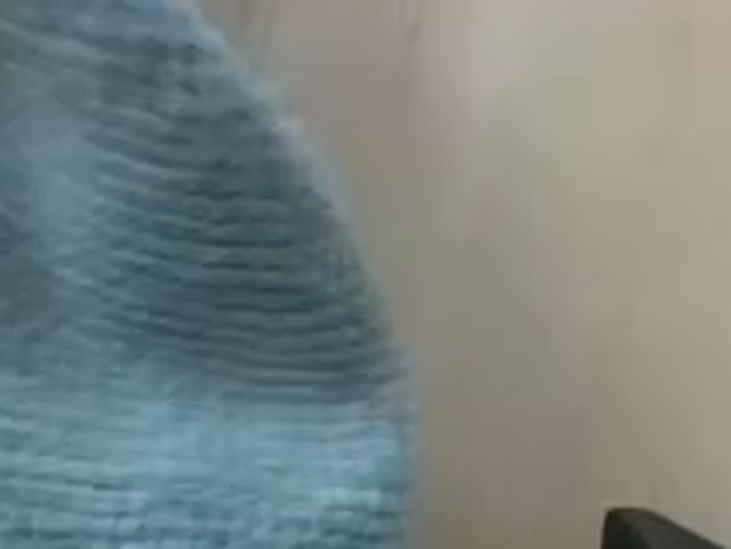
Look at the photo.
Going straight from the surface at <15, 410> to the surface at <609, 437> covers 2.9in.
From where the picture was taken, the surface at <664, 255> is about 5.7in away.
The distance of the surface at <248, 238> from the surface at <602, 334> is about 2.1in.
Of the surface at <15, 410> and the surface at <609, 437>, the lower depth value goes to the surface at <15, 410>.
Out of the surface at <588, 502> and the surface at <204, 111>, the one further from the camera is the surface at <588, 502>.
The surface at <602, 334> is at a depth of 5.5in.
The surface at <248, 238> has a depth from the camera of 4.2in.
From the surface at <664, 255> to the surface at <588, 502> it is 1.3in.
